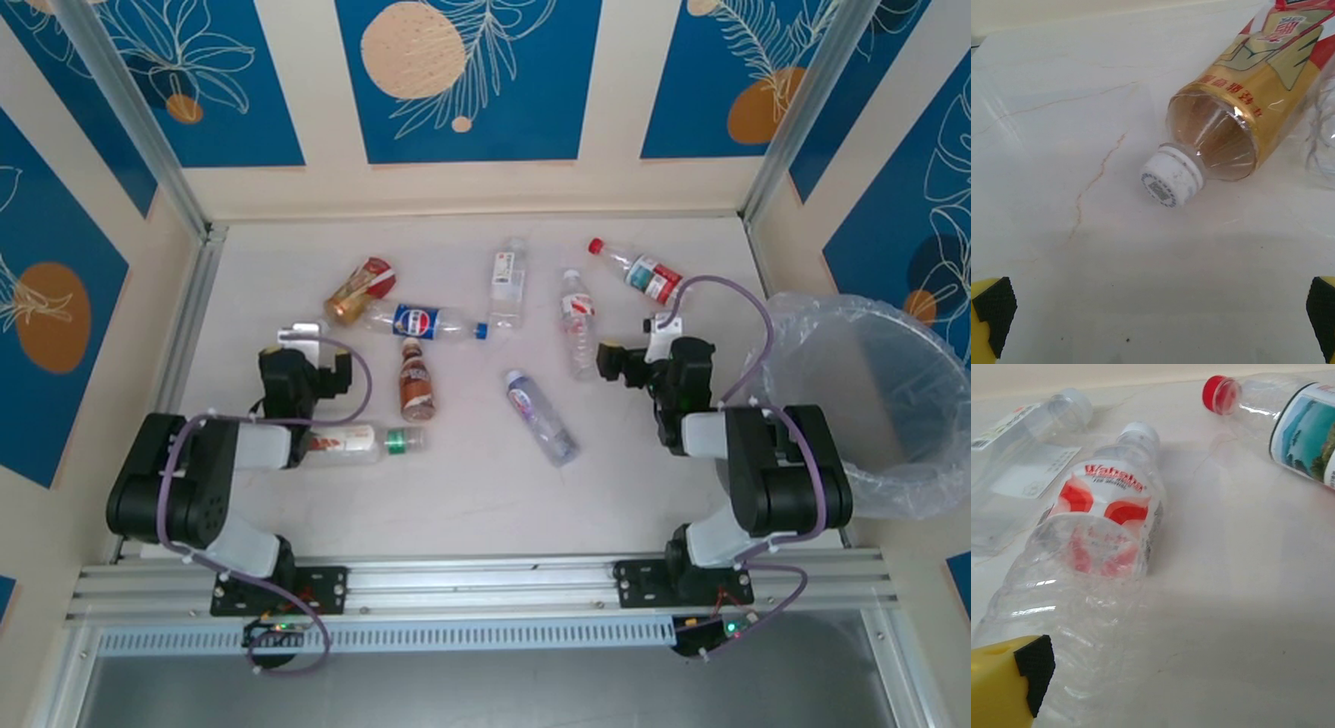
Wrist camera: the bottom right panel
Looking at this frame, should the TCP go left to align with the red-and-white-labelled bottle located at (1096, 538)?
Yes
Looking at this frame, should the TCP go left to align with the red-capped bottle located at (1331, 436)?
No
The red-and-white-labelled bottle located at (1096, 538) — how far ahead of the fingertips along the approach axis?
7.2 centimeters
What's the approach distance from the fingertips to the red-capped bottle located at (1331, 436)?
12.8 centimeters
